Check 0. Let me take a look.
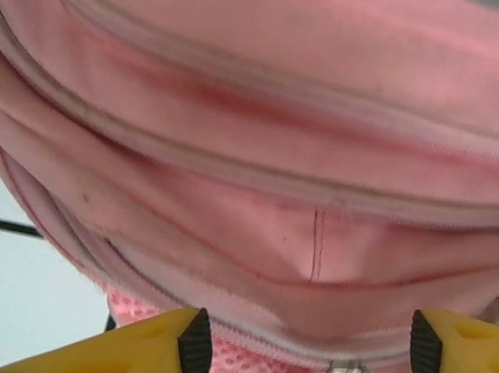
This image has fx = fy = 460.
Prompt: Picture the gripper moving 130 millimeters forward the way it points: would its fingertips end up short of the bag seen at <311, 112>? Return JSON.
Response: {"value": false}

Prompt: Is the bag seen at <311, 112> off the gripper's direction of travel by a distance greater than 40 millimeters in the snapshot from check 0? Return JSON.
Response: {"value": false}

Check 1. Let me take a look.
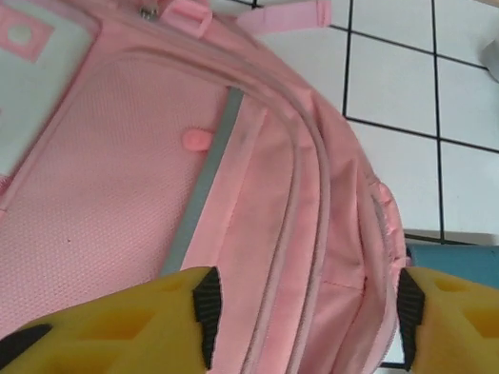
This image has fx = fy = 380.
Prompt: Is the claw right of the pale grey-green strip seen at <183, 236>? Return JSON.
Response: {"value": true}

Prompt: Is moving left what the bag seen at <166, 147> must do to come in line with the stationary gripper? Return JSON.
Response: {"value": false}

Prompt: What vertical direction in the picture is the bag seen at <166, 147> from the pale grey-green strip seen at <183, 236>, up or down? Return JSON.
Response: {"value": "up"}

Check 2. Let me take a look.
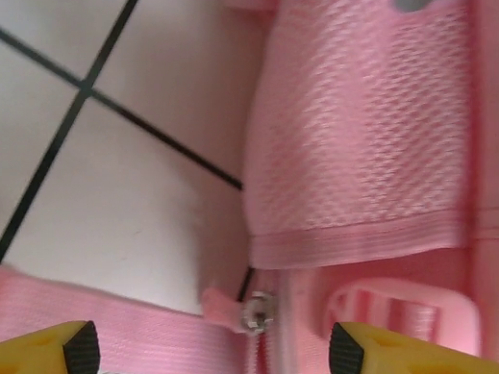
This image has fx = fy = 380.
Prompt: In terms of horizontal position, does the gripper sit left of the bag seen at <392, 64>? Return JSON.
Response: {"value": true}

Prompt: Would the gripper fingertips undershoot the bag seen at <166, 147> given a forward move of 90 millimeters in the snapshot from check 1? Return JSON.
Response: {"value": true}

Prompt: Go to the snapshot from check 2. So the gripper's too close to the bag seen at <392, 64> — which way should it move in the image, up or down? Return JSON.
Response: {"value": "down"}

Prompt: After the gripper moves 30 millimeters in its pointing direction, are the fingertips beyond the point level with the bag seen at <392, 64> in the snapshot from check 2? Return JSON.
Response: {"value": false}

